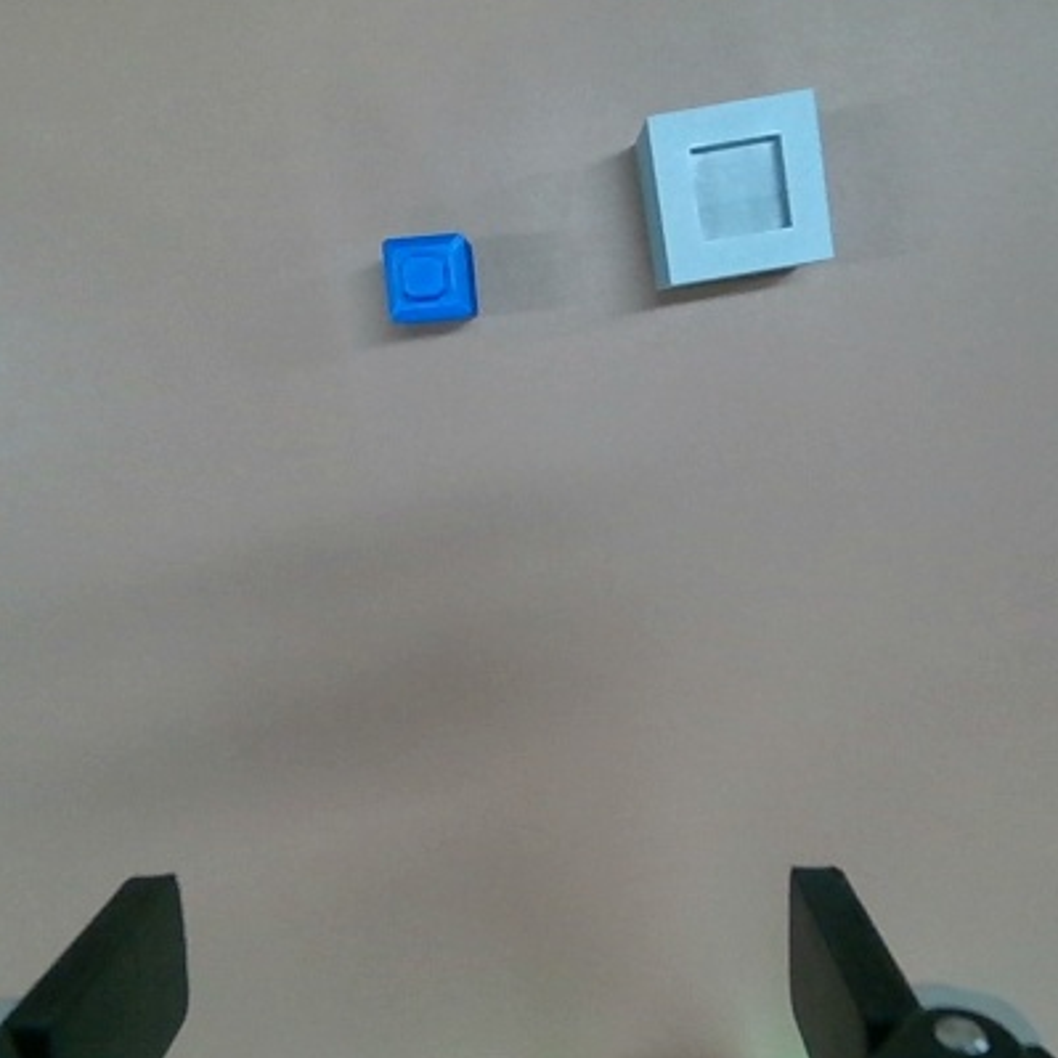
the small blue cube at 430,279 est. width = 5 centimeters
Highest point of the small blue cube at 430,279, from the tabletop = 8 centimeters
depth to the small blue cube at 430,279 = 55 centimeters
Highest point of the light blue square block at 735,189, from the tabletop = 7 centimeters
